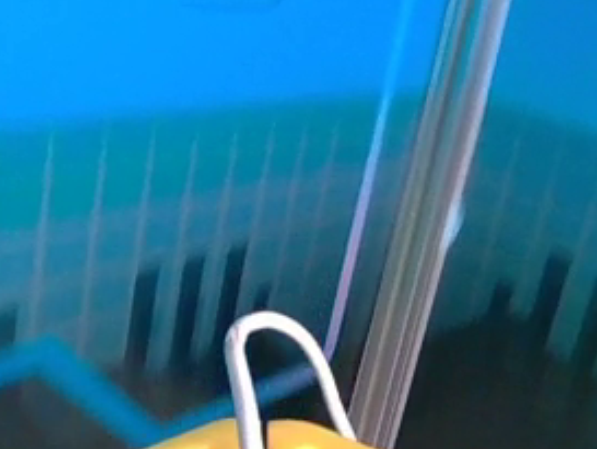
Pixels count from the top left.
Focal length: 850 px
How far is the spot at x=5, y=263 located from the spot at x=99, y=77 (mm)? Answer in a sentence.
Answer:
I get 117 mm.
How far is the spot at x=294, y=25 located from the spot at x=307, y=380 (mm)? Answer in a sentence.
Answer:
I get 335 mm.
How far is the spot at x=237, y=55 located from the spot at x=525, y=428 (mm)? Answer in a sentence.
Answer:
I get 440 mm.
